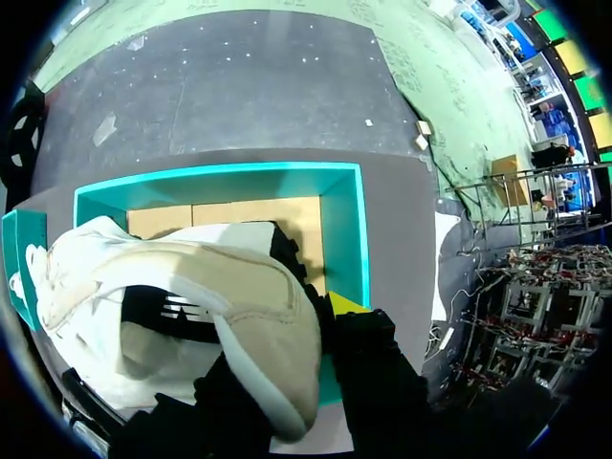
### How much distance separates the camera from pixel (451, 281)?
Approximately 141.1cm

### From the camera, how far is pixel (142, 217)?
Approximately 26.0cm

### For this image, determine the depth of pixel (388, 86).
Approximately 138.1cm

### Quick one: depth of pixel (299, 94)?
Approximately 118.4cm

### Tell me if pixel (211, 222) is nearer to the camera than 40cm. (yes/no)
Yes

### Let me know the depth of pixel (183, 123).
Approximately 99.4cm

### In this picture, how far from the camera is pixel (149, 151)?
Approximately 93.2cm

